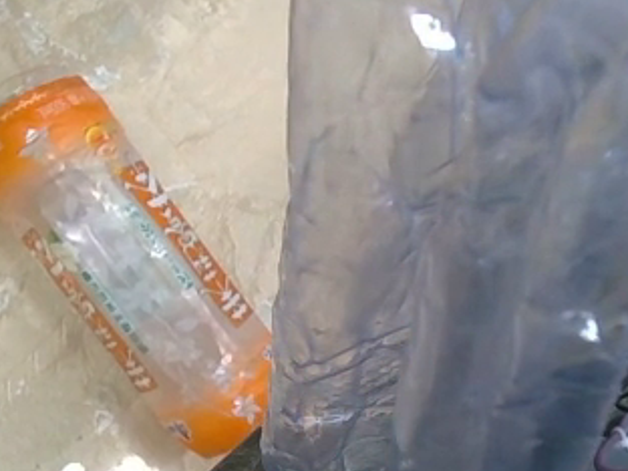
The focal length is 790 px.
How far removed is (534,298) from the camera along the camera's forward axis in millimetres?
76

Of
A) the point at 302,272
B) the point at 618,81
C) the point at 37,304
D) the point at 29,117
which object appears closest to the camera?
the point at 618,81

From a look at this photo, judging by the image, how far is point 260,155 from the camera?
45.9 cm

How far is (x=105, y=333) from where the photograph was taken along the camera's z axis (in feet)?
1.14

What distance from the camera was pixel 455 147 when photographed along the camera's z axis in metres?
0.08

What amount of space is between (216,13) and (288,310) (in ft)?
1.33

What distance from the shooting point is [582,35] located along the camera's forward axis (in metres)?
0.07

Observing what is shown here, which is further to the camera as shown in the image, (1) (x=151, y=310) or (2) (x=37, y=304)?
(2) (x=37, y=304)

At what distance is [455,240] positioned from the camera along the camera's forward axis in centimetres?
7.8

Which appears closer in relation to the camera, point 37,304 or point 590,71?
point 590,71

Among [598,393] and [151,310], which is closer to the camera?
[598,393]

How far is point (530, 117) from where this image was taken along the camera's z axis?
72 mm

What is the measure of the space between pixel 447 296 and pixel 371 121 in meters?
0.02

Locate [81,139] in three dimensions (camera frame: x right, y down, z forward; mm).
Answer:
(-92, -38, 334)

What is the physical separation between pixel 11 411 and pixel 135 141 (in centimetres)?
14.8

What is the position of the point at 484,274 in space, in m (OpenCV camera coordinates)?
(0.017, 0.004, 0.078)

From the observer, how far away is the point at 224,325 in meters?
0.35

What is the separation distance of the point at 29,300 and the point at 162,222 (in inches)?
2.94

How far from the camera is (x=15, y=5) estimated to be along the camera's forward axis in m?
0.41

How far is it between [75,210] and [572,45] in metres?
0.29

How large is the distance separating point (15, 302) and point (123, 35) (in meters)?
0.16

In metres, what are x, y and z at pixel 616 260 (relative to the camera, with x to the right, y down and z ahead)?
(0.030, 0.002, 0.074)

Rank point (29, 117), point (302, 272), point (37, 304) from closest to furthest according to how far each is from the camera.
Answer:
point (302, 272), point (29, 117), point (37, 304)
